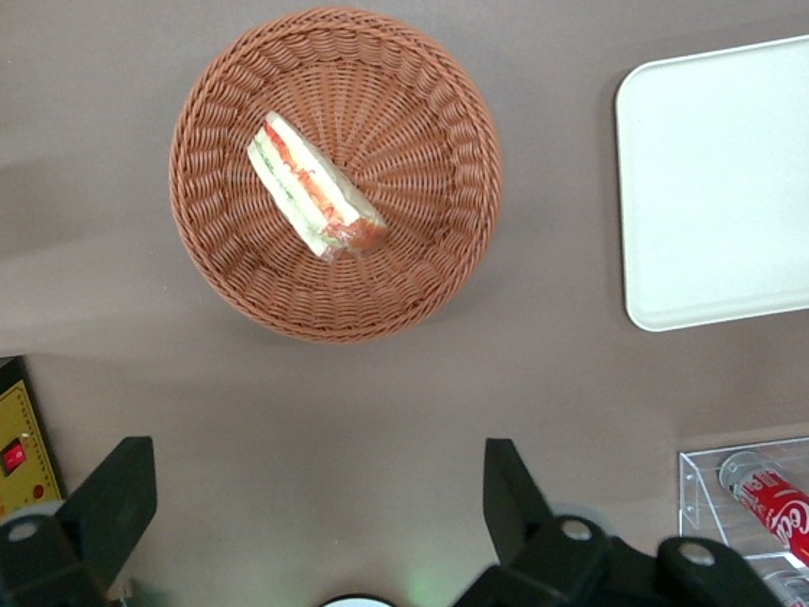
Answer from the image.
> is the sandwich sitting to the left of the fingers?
Yes.
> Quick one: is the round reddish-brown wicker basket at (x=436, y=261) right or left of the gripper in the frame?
Right.
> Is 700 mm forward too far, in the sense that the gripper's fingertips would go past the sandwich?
Yes.
